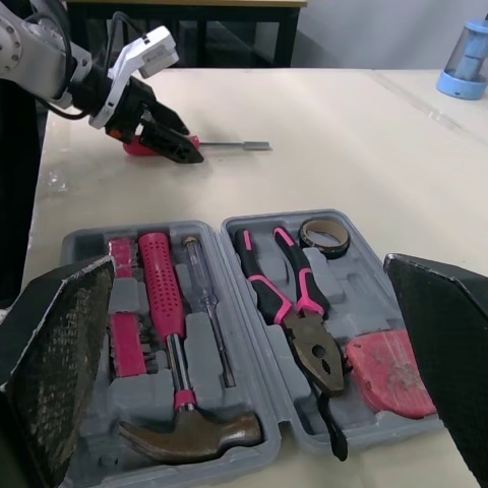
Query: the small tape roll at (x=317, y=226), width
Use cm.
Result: Close to 4 centimetres.
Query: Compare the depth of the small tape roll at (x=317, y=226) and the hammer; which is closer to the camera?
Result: The hammer is in front.
